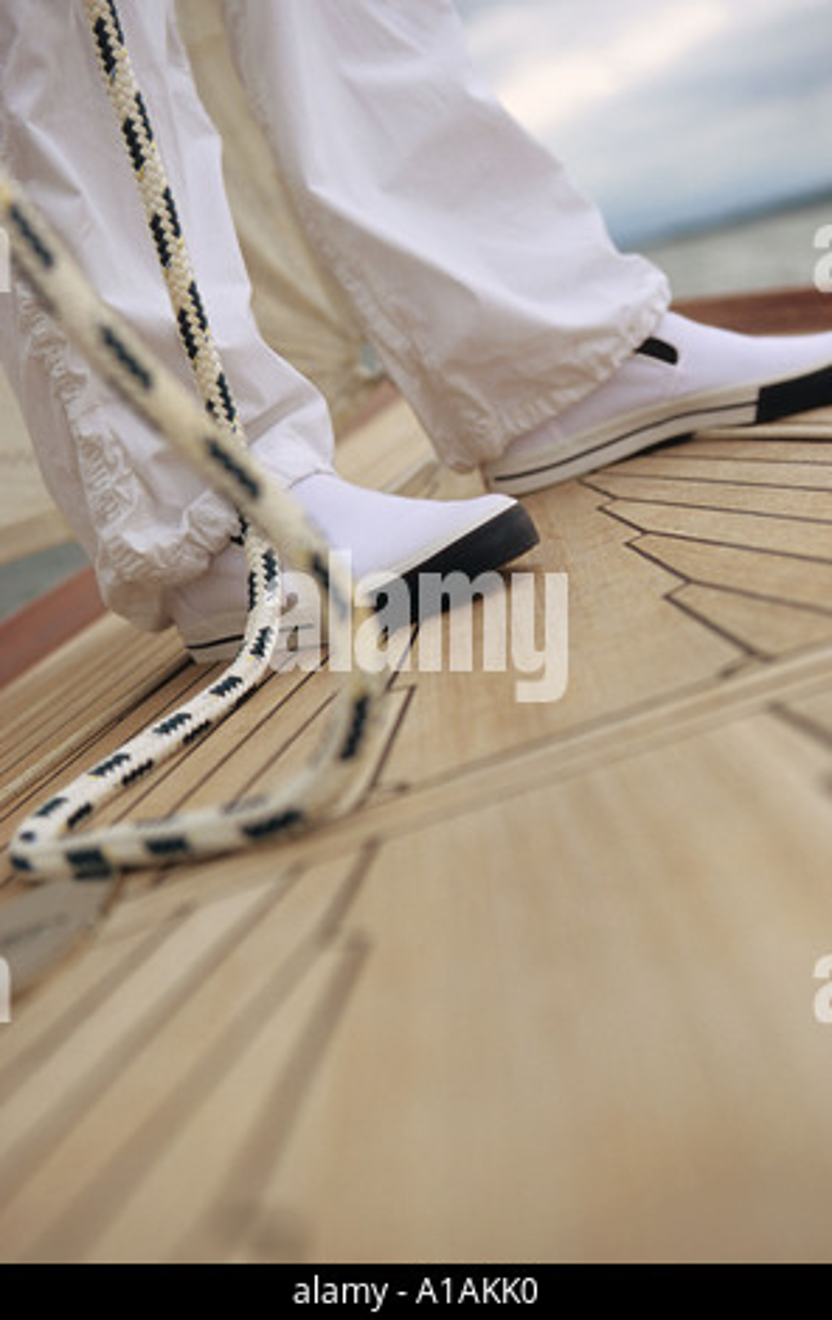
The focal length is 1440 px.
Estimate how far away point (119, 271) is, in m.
0.987
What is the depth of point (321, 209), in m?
1.204
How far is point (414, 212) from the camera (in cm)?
122.3
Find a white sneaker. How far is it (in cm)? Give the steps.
Position in the image: (372, 554)
Edges: (172, 616), (521, 506)
Span in the image = sqrt((521 - 172)^2 + (616 - 506)^2) = 366 px
True span: about 25.2 cm
Distance = focal length * true span / span in the image = 1440 * 25.2 / 366 = 99.1 cm
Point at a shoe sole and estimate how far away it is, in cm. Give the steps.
Position in the image: (406, 582)
Edges: (198, 664), (538, 535)
Span in the image = sqrt((538 - 198)^2 + (664 - 535)^2) = 364 px
True span: about 24.8 cm
Distance = focal length * true span / span in the image = 1440 * 24.8 / 364 = 98.1 cm
